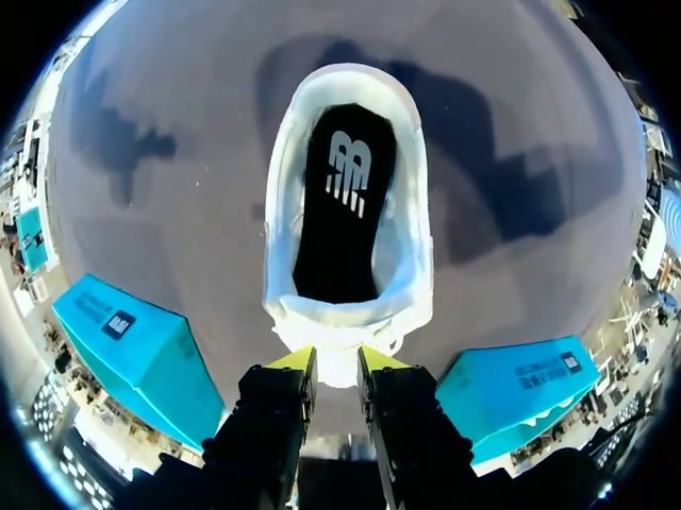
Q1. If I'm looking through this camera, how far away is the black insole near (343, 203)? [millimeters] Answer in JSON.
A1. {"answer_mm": 157}

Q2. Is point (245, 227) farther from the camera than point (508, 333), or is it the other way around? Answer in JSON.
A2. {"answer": "point (508, 333)"}

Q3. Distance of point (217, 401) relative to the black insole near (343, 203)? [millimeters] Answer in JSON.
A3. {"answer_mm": 477}

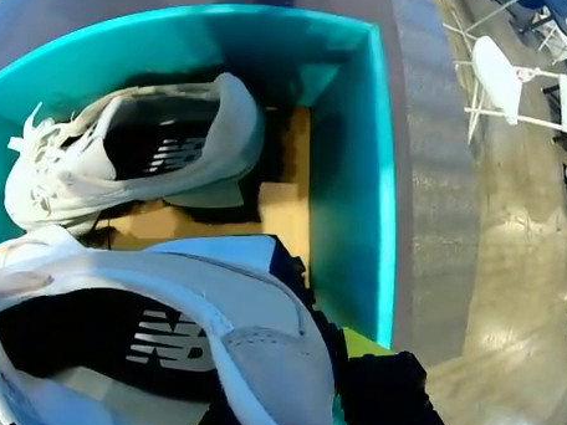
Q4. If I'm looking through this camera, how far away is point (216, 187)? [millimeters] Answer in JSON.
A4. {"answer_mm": 209}

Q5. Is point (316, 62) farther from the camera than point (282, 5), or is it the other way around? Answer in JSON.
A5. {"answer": "point (282, 5)"}

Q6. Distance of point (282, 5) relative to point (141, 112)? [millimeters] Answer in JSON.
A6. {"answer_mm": 237}

